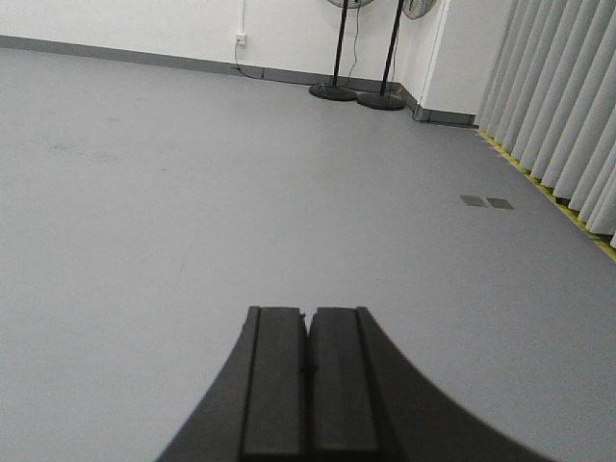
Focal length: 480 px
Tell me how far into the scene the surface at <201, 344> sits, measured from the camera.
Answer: Around 1.30 metres.
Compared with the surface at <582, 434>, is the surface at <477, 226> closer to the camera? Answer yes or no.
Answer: no
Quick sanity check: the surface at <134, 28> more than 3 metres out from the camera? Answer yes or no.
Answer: yes
